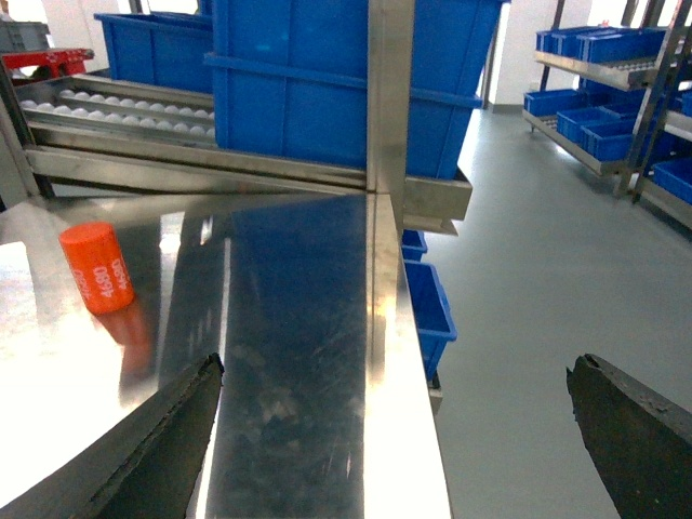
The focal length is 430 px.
[request] Length of the capacitor?
[reply] roughly 9.4 cm
